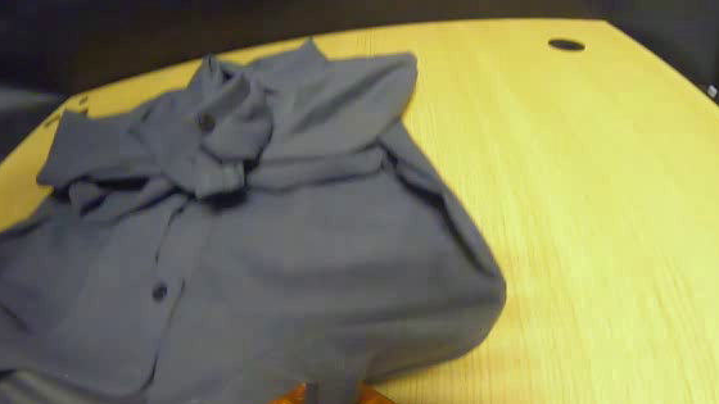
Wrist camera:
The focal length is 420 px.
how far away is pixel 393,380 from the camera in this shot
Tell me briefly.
The camera's distance to pixel 393,380 comes out to 189 mm.
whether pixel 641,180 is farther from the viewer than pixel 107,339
Yep.
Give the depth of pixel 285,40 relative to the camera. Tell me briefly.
Measured from the camera, pixel 285,40 is 660 mm away.
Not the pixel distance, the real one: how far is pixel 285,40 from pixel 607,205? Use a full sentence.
Measured point to point, pixel 285,40 and pixel 607,205 are 599 mm apart.
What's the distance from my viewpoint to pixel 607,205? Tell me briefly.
The distance between the lens and pixel 607,205 is 253 mm.
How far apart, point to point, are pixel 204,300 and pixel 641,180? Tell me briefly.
Straight-line distance, pixel 204,300 to pixel 641,180: 329 mm.
